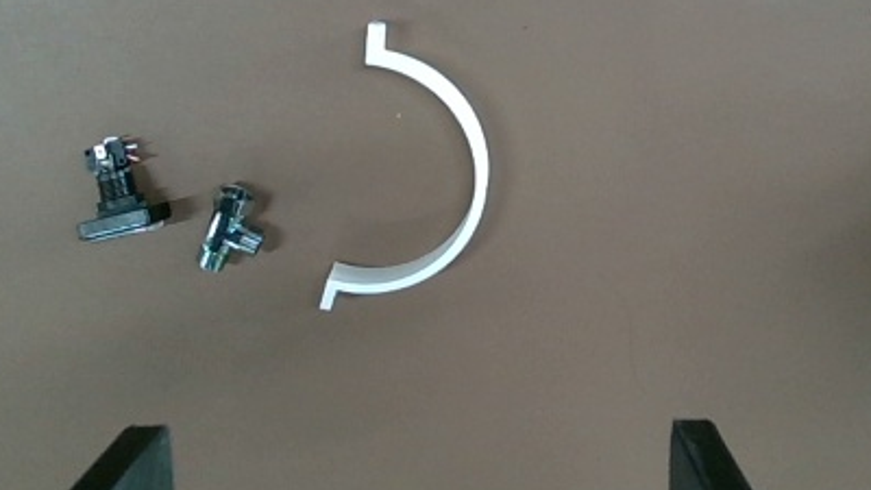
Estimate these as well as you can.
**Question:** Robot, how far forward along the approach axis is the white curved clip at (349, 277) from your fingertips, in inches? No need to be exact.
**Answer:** 15

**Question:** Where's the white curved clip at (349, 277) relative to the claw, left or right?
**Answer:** left

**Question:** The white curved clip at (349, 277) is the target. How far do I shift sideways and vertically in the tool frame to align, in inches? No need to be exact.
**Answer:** left: 3; down: 3

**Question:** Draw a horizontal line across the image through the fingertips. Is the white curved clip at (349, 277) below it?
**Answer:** no

